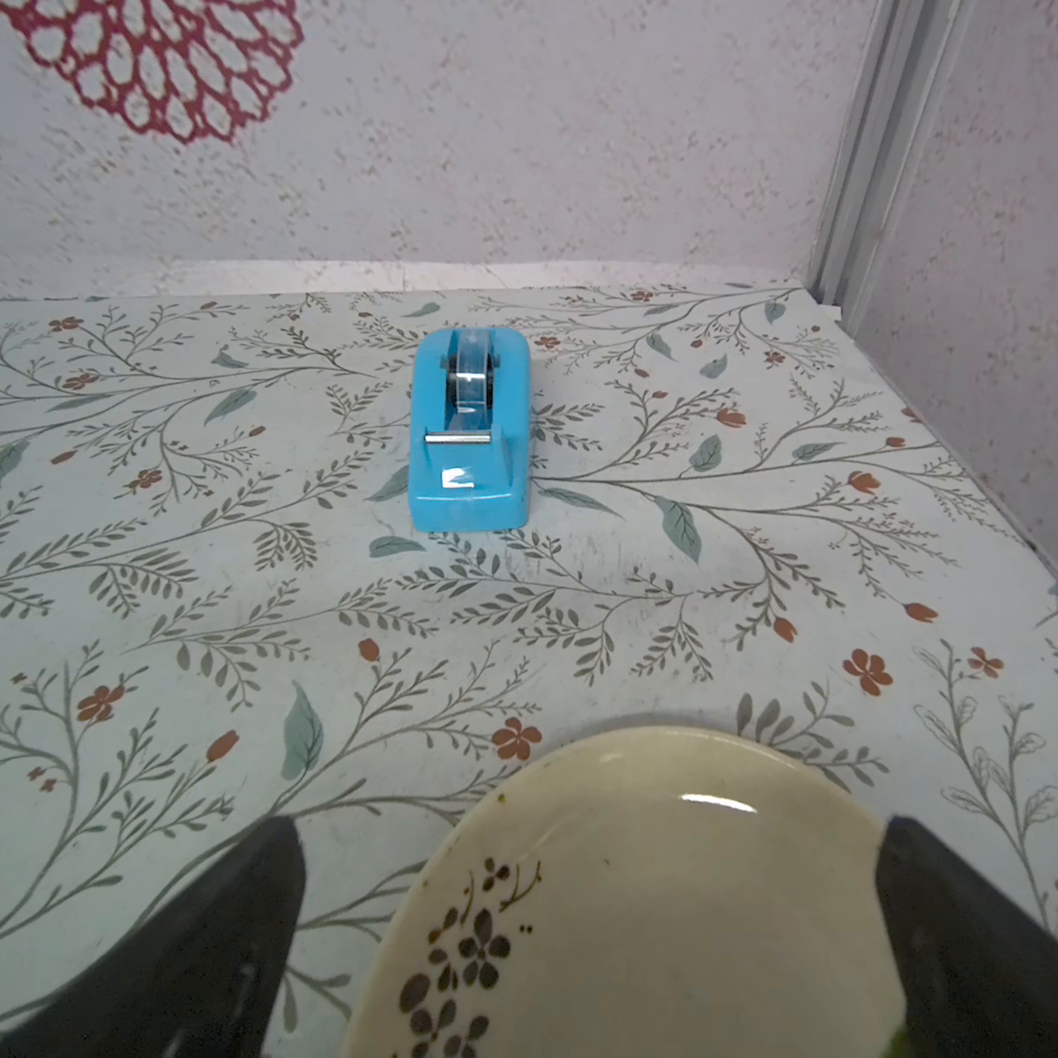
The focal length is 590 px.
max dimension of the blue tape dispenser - 8.9 centimetres
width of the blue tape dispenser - 5.2 centimetres
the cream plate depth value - 15.9 centimetres
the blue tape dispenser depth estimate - 23.6 centimetres
